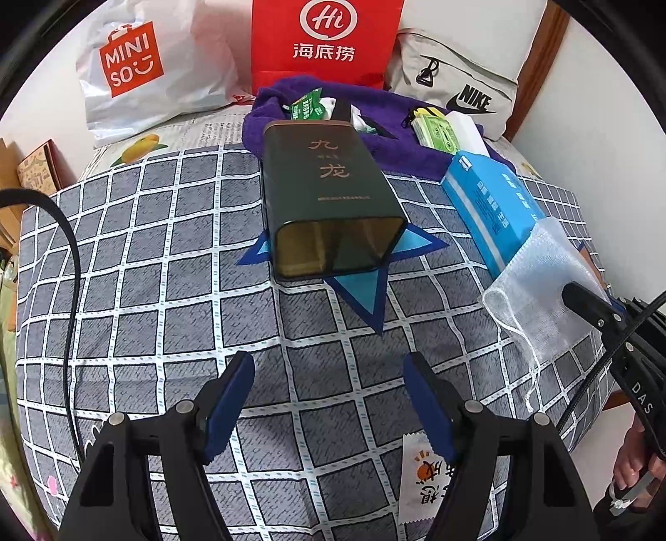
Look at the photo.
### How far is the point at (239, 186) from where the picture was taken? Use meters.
0.21 m

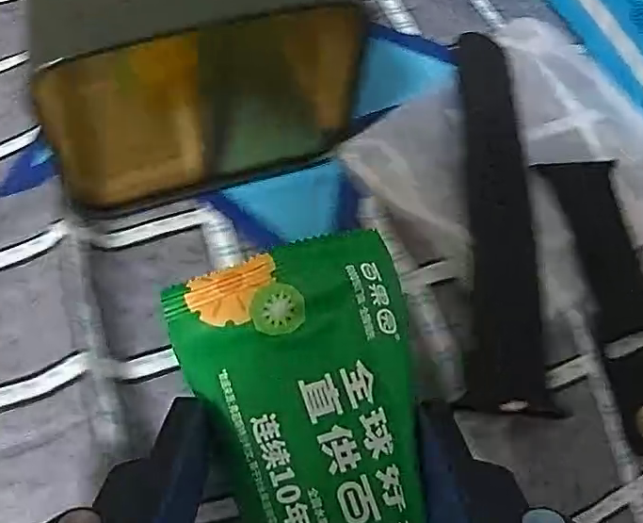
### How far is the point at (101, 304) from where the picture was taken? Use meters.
0.14 m

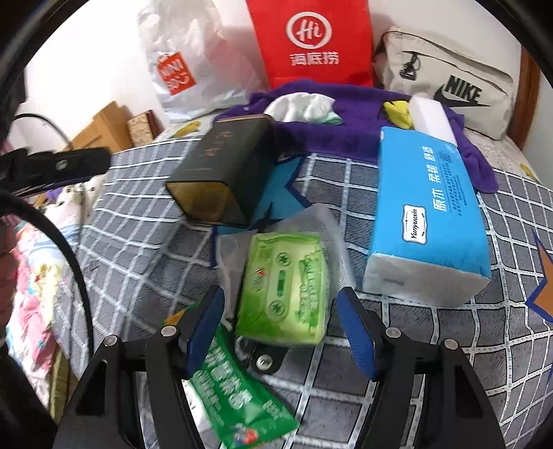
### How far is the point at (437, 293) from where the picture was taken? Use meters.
0.11 m

